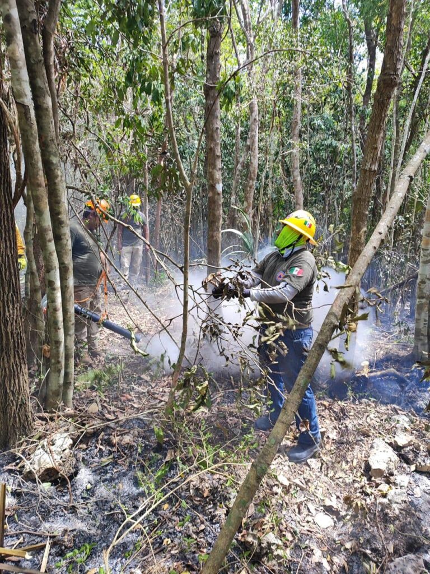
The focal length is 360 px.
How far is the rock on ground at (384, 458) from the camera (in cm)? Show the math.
Opposite edges: (377, 438), (377, 478)
Physical span ~ 34.7 cm
Apparent span = 478 - 438 = 40 px
Distance from the camera = focal length * physical span / apparent span = 360 * 34.7 / 40 = 312.3 cm
